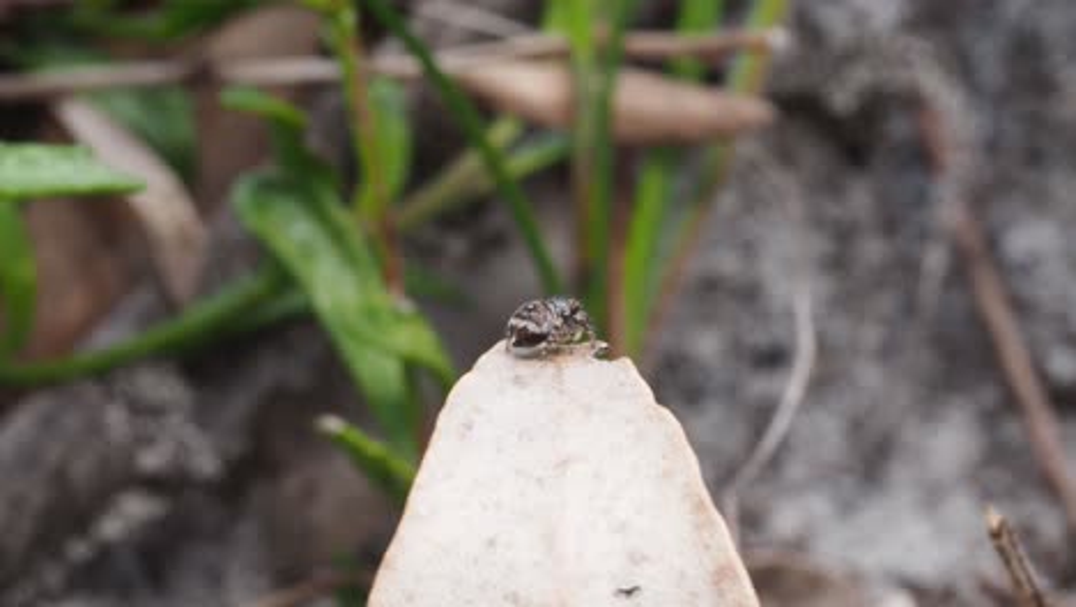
The span of the dried leaf @ x=631, y=102 from edge to edge is 0.5 centimetres.
The green leaf @ x=343, y=293 measures 0.5 centimetres across.
Out of the jumping spider @ x=548, y=327 and the green leaf @ x=343, y=293, the one further from the camera is the green leaf.
Relative to the camera, the dried leaf @ x=631, y=102 sits at a depth of 15.5 centimetres.
